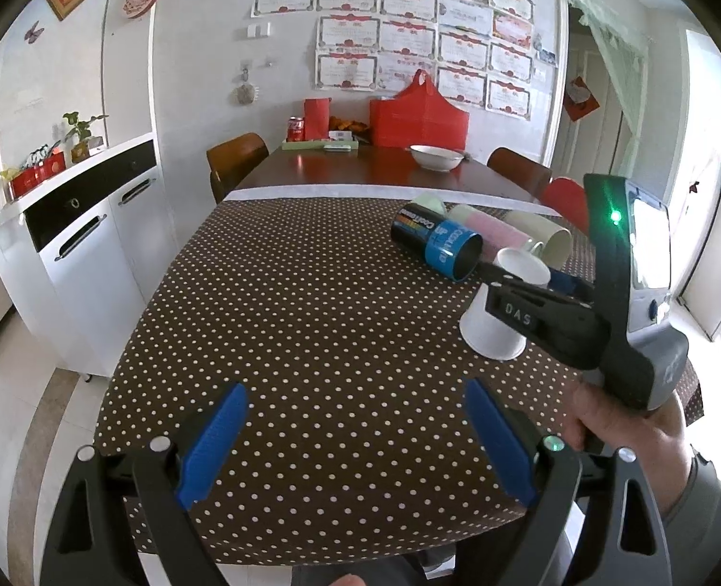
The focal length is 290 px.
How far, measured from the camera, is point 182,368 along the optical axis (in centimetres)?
22.1

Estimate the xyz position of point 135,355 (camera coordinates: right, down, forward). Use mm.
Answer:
(-220, 60, 220)

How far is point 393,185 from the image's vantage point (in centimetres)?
64.3

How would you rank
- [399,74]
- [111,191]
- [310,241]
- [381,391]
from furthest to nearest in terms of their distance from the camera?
[399,74], [111,191], [310,241], [381,391]

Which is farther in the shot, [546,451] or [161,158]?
[161,158]

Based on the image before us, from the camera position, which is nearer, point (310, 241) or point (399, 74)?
point (310, 241)

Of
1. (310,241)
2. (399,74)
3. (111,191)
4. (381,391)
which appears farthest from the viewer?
(399,74)

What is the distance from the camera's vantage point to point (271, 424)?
0.196 meters

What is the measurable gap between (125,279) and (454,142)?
1557mm

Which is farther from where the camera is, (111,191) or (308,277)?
(111,191)

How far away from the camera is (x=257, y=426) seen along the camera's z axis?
0.630 feet

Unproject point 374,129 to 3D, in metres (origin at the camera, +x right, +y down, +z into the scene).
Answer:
(0.063, -0.678, 1.082)

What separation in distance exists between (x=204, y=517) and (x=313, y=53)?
149.2 centimetres

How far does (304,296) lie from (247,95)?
1.270 meters

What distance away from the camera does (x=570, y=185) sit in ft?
2.420

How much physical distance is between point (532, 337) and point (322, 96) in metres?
1.365

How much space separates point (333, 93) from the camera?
3.645 ft

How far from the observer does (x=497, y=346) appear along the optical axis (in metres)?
0.248

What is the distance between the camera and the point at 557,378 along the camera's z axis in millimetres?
235

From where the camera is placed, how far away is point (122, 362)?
0.210 meters

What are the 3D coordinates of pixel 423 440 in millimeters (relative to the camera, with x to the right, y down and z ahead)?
(46, 108, 192)

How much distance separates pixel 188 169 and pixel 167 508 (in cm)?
159.5

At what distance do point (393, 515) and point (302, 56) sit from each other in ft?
4.895
